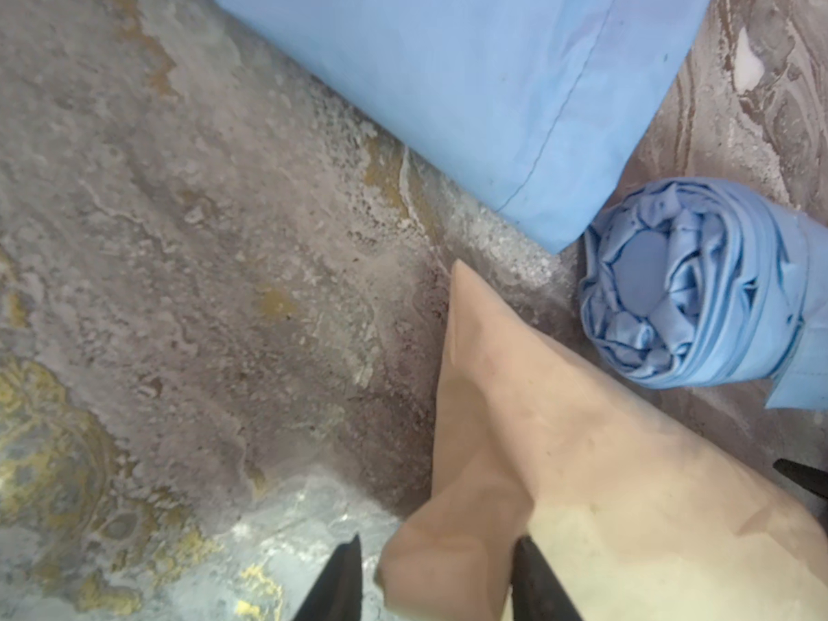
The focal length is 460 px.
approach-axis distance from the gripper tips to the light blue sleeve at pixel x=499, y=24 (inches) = 2.2
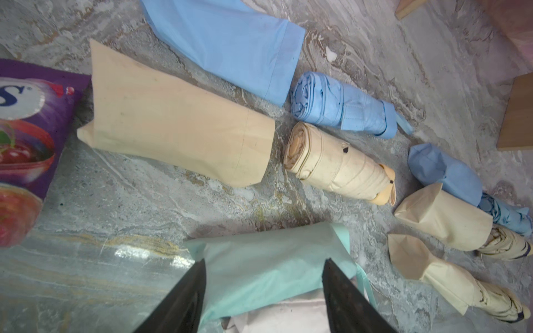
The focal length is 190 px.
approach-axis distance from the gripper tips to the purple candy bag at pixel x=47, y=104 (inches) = 3.3
